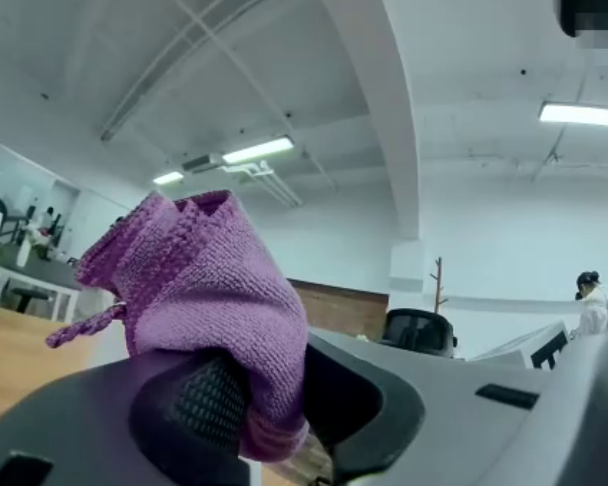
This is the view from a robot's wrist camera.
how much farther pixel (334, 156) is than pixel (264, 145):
2.3 feet.
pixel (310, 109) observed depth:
8.4 feet.
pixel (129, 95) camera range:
7.7 feet.
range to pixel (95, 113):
9.6 feet.
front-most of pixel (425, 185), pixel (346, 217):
Pixel (425, 185).
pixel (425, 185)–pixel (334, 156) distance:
4.8 feet.
